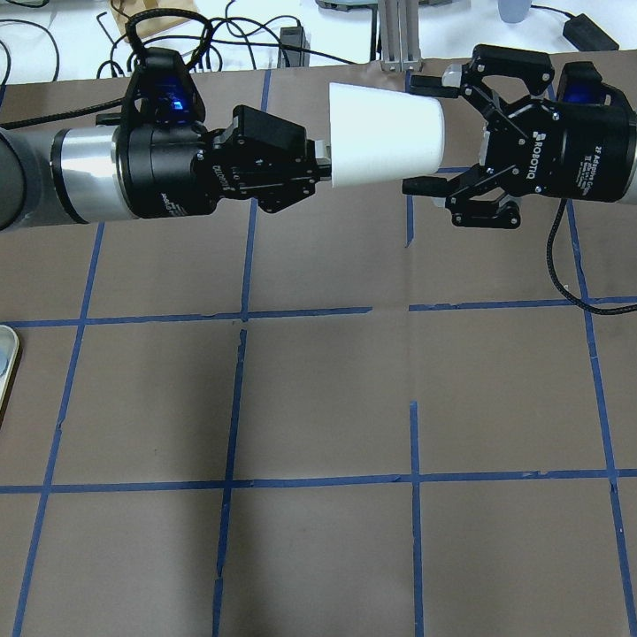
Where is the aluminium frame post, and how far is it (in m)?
(399, 19), 0.970 m
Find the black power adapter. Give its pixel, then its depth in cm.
(579, 29), 116.8 cm
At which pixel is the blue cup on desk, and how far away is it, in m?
(512, 11), 1.188 m
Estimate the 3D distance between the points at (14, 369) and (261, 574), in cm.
46.0
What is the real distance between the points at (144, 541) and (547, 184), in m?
0.644
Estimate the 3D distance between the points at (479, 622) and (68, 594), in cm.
49.4
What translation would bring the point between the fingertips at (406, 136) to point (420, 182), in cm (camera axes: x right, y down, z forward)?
1.2, 3.1, 2.7
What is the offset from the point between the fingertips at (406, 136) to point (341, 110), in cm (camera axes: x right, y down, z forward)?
-4.7, -0.3, -5.6
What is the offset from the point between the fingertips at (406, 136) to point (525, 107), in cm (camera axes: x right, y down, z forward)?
8.9, -1.3, -3.2
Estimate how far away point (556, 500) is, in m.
0.766
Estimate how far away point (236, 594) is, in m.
0.741
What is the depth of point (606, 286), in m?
0.879
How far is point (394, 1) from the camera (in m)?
0.944
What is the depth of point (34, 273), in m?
0.944
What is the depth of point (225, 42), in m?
1.196
